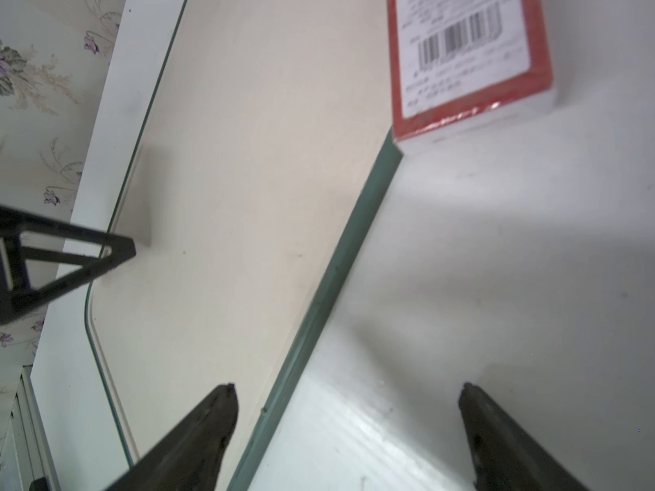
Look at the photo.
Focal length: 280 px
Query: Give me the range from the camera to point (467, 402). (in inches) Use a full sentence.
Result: The distance between the lens and point (467, 402) is 3.5 in.
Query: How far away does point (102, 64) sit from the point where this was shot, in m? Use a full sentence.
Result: In this image, the depth of point (102, 64) is roughly 0.472 m.
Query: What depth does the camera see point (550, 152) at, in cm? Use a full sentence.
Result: The z-distance from the camera to point (550, 152) is 8.6 cm.
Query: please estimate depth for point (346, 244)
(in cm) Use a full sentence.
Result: Seen from the camera, point (346, 244) lies at a depth of 12.6 cm.
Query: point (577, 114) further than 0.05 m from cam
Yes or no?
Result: yes
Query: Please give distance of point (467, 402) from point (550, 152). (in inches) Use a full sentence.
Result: The distance from point (467, 402) to point (550, 152) is 3.2 in.
